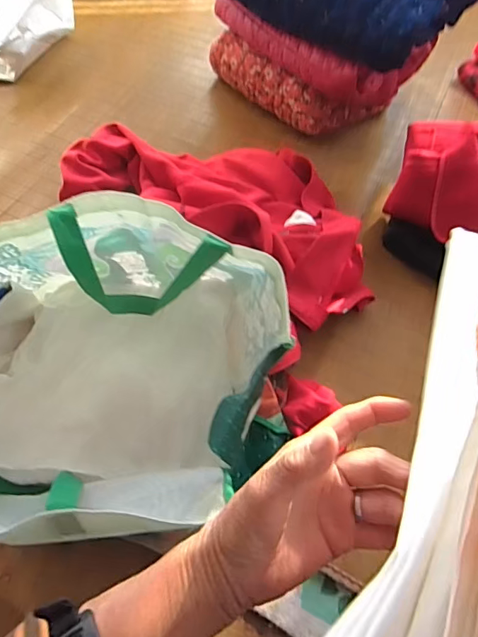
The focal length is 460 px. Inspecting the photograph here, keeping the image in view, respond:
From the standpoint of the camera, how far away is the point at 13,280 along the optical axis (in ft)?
1.71

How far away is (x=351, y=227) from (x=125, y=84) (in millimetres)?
663

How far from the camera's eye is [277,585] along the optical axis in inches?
10.78

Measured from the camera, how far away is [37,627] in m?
0.26

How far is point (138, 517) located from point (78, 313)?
0.872 feet

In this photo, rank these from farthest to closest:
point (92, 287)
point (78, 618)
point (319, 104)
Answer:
point (319, 104)
point (92, 287)
point (78, 618)

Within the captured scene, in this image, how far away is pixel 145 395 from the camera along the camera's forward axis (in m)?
0.50

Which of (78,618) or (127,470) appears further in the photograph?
(127,470)

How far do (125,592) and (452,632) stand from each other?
168 mm

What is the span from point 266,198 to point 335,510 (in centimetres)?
60.5

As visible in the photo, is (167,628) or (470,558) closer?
(470,558)

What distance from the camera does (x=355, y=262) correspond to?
725mm

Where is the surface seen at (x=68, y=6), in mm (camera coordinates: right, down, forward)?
(-412, -757, 1027)

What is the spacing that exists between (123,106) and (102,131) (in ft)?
0.69

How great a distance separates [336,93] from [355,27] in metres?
0.13

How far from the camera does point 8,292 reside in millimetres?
513

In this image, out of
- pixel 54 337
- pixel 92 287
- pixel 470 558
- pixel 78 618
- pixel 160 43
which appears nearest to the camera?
pixel 470 558

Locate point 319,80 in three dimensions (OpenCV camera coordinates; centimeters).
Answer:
(14.8, -43.9, 82.0)

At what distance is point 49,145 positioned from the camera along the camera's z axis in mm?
909

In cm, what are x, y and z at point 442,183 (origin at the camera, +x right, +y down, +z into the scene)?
(31.3, -21.1, 71.5)

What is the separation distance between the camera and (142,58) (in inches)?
40.99

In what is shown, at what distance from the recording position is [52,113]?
0.95m

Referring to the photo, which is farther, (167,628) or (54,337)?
(54,337)
